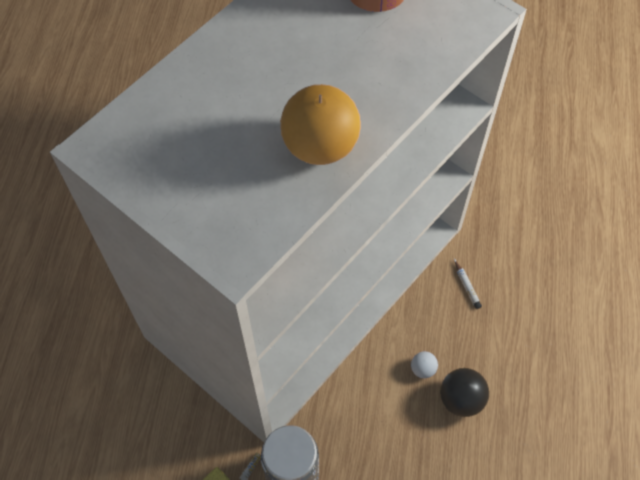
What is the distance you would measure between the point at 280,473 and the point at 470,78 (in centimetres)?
56.1

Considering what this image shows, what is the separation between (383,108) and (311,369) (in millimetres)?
520

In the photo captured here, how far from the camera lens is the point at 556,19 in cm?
161.7

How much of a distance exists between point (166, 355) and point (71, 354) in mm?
149

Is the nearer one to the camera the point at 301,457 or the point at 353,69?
the point at 353,69

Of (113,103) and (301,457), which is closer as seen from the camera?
(113,103)

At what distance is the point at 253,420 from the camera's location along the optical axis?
1.167 m

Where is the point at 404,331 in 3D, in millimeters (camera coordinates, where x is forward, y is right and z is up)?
(1319, 132, -143)

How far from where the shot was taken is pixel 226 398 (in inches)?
46.92

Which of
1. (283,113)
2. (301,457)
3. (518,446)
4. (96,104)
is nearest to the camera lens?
(283,113)

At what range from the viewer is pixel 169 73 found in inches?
35.79

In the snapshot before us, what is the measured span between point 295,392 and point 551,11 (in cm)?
89.8

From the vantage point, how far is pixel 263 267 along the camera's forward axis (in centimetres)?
80.0

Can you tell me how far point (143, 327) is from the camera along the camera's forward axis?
1253 mm

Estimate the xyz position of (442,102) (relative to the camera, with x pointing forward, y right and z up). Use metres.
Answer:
(1.097, 0.159, 0.178)

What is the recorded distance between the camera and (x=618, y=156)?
57.88 inches

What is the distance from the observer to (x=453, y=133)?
1.074 meters
